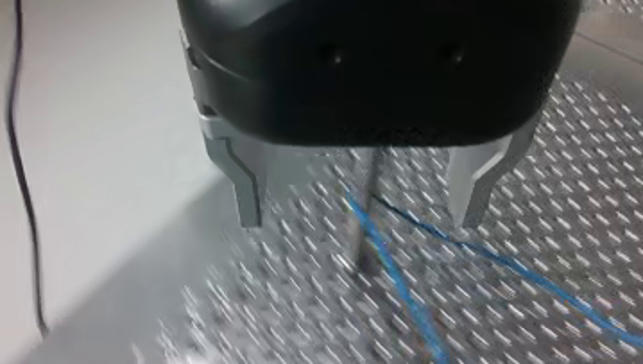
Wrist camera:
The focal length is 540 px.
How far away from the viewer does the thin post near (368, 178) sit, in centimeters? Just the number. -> 27.6
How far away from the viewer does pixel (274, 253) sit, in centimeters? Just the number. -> 33.9
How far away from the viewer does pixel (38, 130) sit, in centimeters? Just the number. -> 39.3
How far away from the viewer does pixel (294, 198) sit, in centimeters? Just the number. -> 36.7
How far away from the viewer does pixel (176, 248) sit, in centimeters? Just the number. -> 33.9
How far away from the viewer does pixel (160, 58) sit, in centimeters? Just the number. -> 44.7
